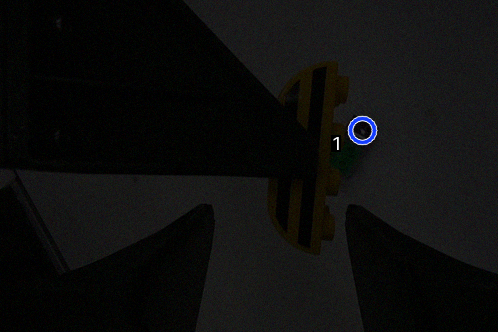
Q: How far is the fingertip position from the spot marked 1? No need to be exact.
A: I'd put it at 9 inches.
